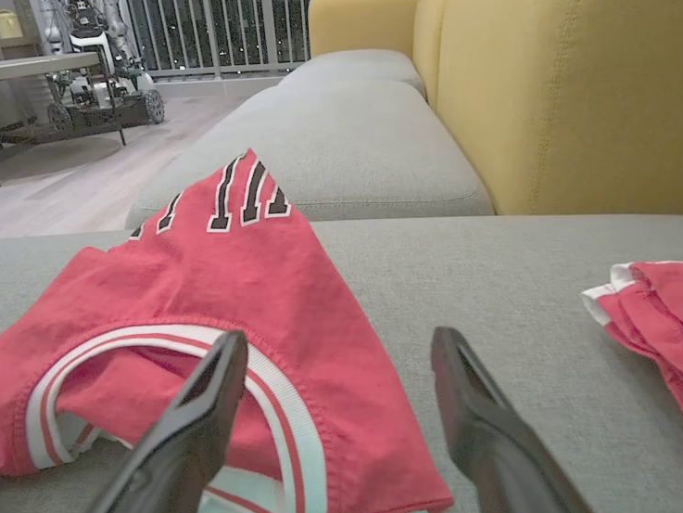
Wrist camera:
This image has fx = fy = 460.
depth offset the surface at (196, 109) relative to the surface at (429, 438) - 3209mm
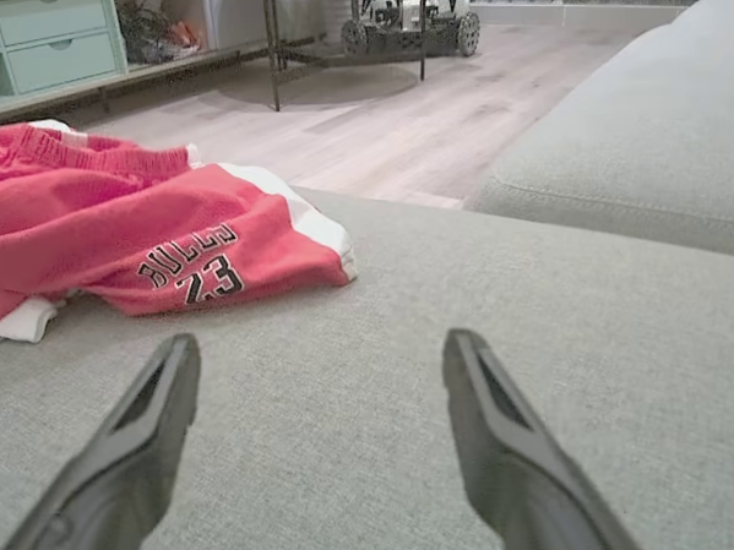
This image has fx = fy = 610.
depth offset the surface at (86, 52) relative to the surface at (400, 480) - 1947mm
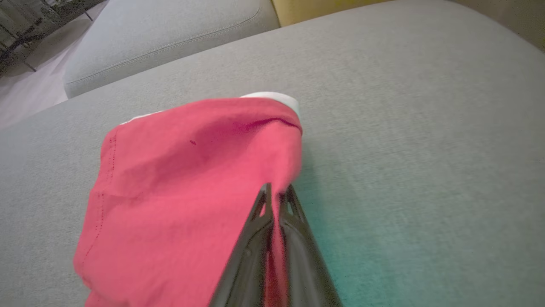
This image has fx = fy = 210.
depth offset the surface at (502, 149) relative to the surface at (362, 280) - 24mm
